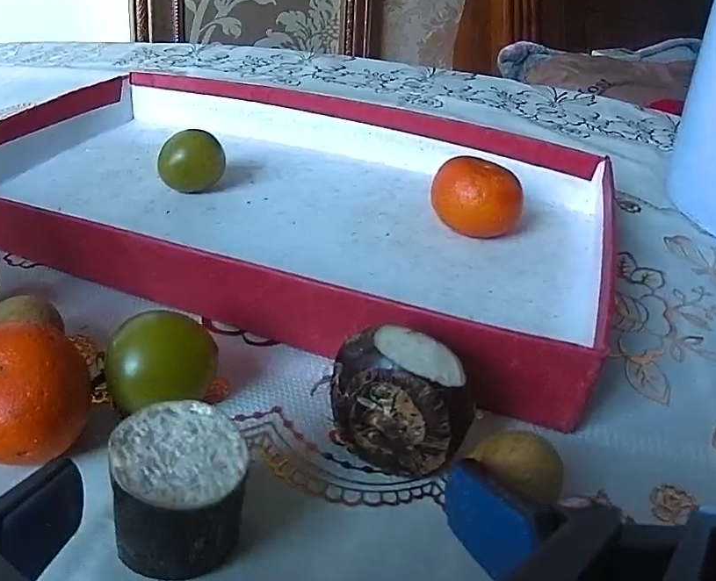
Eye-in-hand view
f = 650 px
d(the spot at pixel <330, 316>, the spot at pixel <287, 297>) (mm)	15
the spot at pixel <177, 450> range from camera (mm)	123
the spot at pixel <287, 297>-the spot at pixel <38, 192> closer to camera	spot at pixel <287, 297>
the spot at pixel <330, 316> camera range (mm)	209
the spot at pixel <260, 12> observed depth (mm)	971
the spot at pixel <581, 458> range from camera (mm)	195
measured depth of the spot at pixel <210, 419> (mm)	129
